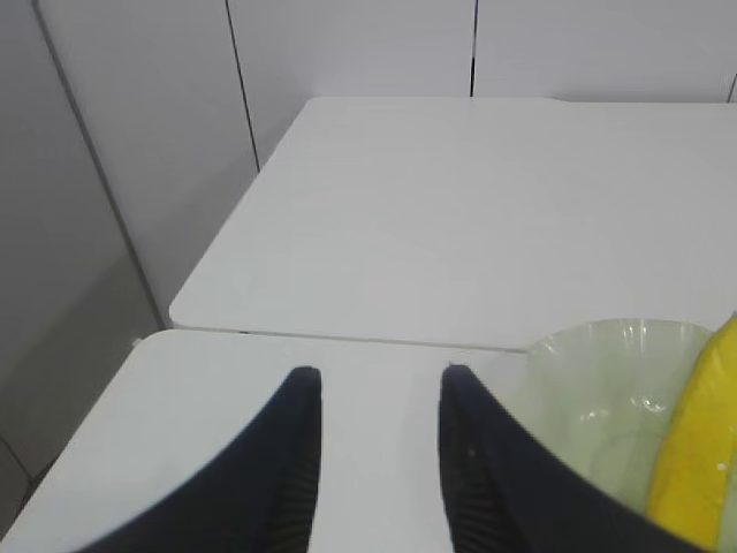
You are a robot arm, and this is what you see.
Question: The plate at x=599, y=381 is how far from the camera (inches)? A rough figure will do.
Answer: Estimated at 16 in.

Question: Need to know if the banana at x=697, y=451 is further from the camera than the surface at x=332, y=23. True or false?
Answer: false

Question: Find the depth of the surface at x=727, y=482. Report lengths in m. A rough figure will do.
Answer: Maybe 0.34 m.

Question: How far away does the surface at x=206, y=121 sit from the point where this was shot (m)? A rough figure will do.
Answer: Around 1.03 m.

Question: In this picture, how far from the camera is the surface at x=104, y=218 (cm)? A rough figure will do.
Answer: It's about 116 cm away.

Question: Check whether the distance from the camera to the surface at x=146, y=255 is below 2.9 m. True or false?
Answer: true

